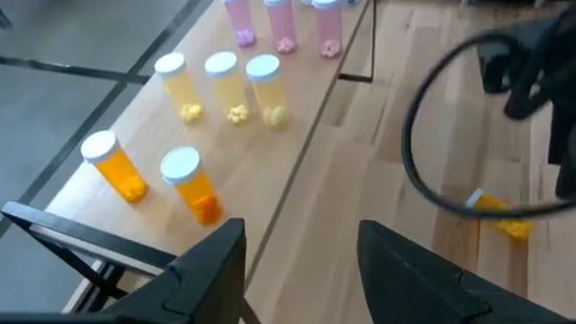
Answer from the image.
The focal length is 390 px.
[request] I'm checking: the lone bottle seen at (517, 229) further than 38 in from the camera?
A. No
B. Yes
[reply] A
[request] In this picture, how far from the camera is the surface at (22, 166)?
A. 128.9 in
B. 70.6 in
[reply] B
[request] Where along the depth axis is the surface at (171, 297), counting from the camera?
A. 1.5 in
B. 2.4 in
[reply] B
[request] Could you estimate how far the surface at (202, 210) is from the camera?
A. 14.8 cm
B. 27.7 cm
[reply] B
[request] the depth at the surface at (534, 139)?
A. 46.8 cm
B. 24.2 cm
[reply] A
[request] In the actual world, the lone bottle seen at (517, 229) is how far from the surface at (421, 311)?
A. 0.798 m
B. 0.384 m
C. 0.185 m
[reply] B
